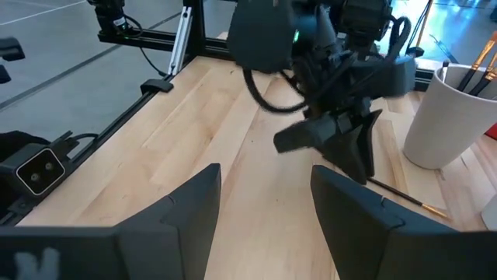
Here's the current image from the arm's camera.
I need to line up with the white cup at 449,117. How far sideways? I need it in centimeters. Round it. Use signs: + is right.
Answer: 23
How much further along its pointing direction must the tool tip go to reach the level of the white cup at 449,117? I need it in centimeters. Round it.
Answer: 19
